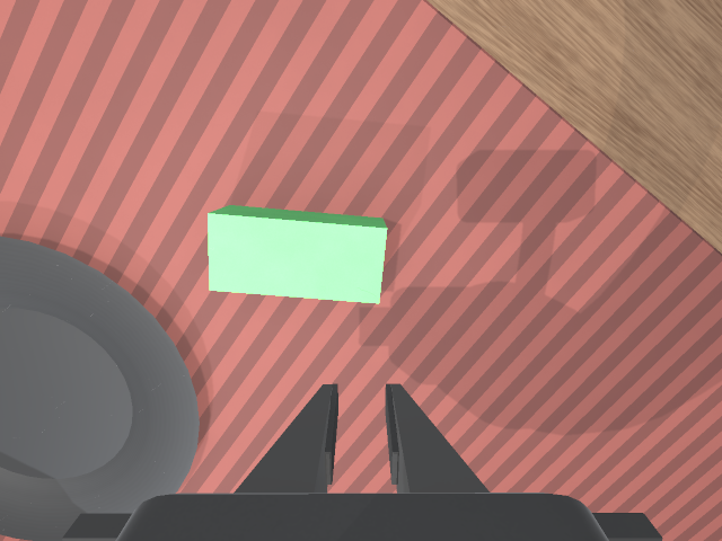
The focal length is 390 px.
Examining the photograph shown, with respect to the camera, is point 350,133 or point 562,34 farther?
point 562,34

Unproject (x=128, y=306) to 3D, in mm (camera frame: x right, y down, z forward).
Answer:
(-155, 24, 257)

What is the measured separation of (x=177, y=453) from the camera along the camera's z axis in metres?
0.29

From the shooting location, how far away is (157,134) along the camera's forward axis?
0.24m

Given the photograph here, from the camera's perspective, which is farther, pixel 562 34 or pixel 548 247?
pixel 562 34

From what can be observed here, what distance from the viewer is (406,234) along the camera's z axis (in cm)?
25.9

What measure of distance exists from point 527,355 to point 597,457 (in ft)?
0.37

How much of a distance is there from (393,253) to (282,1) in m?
0.16

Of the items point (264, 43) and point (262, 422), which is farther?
point (262, 422)

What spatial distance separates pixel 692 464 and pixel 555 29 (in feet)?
3.34

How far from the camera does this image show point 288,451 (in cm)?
9.0

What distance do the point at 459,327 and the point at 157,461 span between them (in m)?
0.25

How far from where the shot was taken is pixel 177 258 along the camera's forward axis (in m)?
0.26

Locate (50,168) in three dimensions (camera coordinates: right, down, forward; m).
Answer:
(-0.197, -0.065, 0.245)

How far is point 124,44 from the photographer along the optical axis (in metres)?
0.23

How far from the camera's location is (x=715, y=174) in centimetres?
106.3

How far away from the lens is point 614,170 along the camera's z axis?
248 millimetres
